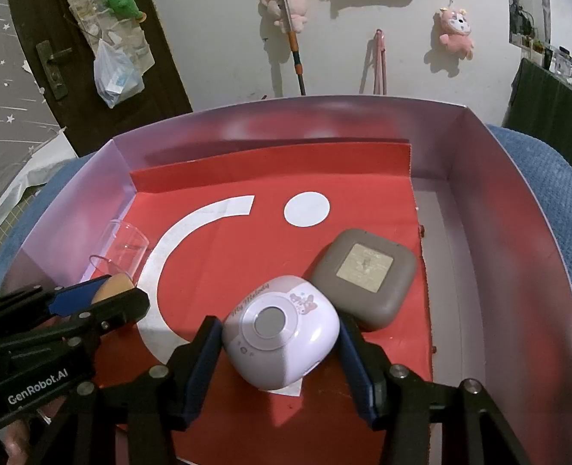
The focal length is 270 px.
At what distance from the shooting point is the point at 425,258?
5.59 inches

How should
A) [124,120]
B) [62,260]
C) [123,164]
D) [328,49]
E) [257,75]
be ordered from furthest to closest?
[257,75] > [328,49] > [124,120] > [123,164] > [62,260]

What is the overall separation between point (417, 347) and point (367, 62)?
1297 mm

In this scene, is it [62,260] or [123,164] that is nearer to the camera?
[62,260]

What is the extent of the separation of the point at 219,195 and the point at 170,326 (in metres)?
0.11

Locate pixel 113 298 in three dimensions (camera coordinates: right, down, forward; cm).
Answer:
(-10.0, 3.7, 12.5)

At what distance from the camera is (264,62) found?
1.13 meters

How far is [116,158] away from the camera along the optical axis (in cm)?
22.1

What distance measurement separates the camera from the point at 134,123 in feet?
3.13

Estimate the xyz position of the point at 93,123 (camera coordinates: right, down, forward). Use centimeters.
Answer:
(-71.3, -43.1, 73.5)

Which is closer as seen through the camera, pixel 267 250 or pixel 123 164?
pixel 267 250

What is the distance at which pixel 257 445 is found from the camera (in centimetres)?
9.1

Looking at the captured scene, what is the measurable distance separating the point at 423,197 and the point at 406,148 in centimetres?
3.9

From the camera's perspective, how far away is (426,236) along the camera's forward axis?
153 millimetres

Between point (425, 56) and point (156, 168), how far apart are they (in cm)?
129.4

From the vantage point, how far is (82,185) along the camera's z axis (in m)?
0.19

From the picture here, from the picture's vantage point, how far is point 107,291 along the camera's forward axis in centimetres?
14.6

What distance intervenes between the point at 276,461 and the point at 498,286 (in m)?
0.14

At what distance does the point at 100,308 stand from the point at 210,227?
0.332 ft

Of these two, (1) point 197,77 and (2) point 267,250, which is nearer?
(2) point 267,250

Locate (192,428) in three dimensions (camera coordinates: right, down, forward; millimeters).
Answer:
(-47, 97, 99)

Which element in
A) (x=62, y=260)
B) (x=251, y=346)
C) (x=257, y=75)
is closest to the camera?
(x=251, y=346)

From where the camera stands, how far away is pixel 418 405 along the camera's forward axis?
56 millimetres
